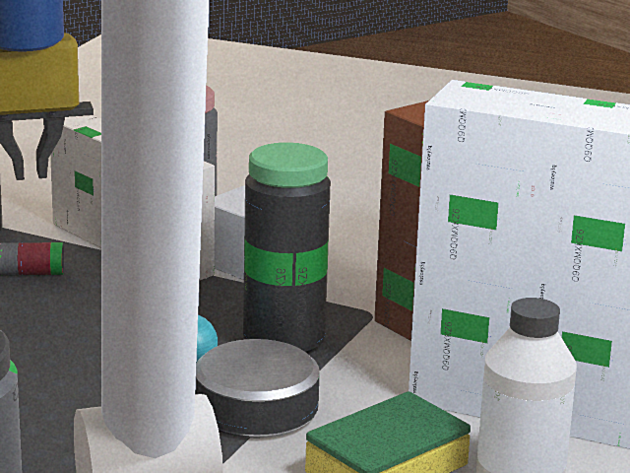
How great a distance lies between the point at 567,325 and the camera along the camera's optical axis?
3.481 feet

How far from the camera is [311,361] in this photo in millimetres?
1104

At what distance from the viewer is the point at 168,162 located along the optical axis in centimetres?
73.0

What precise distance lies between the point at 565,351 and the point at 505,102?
168 millimetres

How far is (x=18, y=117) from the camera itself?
1.17 meters

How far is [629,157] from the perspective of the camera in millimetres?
1004

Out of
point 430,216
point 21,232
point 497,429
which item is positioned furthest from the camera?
point 21,232

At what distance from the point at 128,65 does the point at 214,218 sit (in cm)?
58.8

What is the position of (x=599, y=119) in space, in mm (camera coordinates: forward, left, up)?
(1021, -180, 74)

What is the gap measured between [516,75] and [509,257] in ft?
12.37

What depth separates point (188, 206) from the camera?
2.458 ft

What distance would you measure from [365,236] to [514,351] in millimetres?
425

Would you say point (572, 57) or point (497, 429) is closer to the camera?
point (497, 429)

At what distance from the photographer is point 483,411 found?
1013 mm

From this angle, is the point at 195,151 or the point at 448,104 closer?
the point at 195,151

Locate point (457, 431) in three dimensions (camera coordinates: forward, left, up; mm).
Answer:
(1032, -91, -124)

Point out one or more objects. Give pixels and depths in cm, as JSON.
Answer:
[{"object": "can", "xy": [259, 387], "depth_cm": 106.7}, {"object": "bottle", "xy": [527, 394], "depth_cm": 98.4}]

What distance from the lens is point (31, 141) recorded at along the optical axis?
159.5cm
